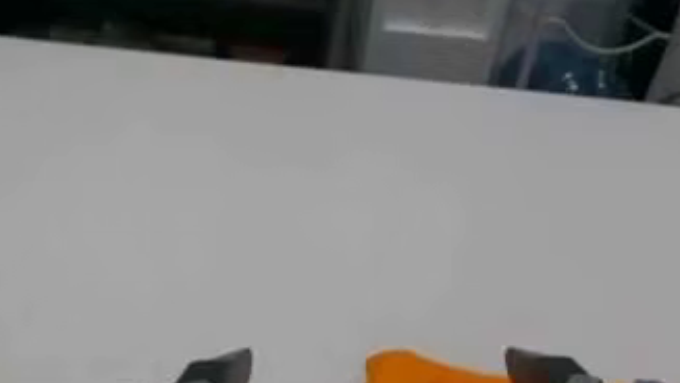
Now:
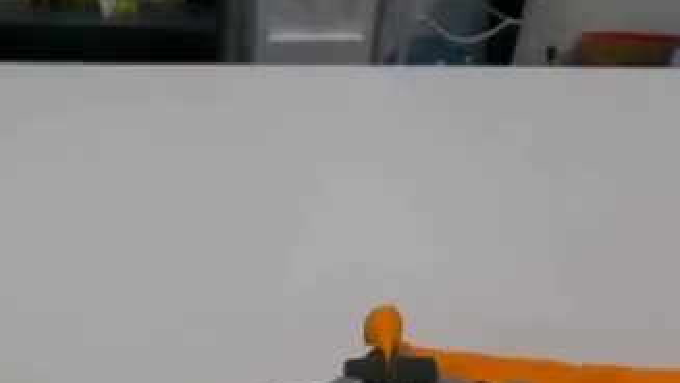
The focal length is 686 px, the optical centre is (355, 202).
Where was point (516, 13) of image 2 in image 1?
[666, 26]
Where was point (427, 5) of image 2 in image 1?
[563, 6]
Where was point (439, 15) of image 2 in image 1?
[575, 19]
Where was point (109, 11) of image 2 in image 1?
out of view
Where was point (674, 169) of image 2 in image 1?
out of view
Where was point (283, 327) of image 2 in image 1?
out of view
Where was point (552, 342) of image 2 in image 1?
out of view
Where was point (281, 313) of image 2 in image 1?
out of view
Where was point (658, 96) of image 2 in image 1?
out of view
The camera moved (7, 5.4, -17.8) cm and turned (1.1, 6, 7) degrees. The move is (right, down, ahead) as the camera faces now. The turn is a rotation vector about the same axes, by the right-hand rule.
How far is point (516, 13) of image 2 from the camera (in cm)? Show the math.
In image 1: (666, 26)
Lens distortion: small
Corrected for the turn = (666, 26) rotated by (-1.1, -6, -7) degrees = (560, 16)
Parallax in x = 560 − 516 = 44 px
Pixels from centre = 560 − 355 = 205 px
Depth = (focal length × move right − pixels from centre × move ahead) ÷ parallax = (686 × 7 − 205 × (-17.8)) ÷ 44 = (4802 − (-3649)) ÷ 44 = 8451 ÷ 44 = 192.1 cm
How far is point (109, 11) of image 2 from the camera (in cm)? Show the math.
In image 1: out of view, so can't triangulate
Depth by eye ≈ 161.7 cm
